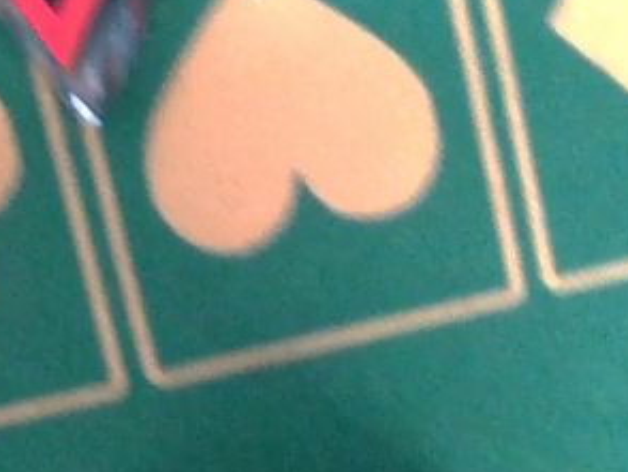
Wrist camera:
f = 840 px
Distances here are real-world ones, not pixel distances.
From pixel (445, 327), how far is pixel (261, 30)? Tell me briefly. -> Best guess: 3.8 cm.
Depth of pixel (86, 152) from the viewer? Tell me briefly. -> Approximately 9.1 cm.
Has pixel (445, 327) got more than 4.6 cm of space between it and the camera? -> yes
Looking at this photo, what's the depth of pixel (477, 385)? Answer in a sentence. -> It's about 9.4 cm away.
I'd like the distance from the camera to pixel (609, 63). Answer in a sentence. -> Pixel (609, 63) sits about 9.3 cm away.
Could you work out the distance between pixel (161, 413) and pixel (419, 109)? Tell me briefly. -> Just about 4.4 cm.
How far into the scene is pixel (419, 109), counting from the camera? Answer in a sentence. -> It's about 9.2 cm away.
